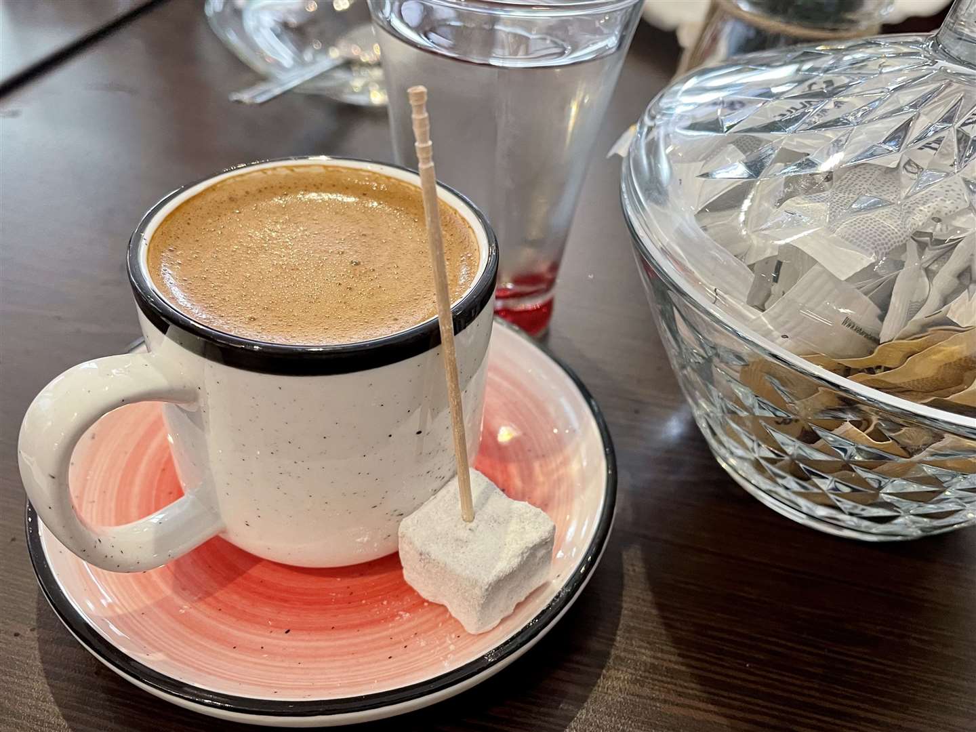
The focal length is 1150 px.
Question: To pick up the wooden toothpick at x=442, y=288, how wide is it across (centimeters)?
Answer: Around 0.2 centimeters.

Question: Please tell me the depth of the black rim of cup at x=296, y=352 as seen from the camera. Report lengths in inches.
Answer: Around 7.5 inches.

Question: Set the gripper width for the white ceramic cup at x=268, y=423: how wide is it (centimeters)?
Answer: Around 7.0 centimeters.

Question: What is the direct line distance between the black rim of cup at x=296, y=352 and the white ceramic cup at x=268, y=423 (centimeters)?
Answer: Around 1.6 centimeters.

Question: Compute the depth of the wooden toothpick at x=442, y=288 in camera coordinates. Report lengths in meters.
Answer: Around 0.195 meters.

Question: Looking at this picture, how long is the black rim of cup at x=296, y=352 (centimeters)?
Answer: Around 5.9 centimeters.

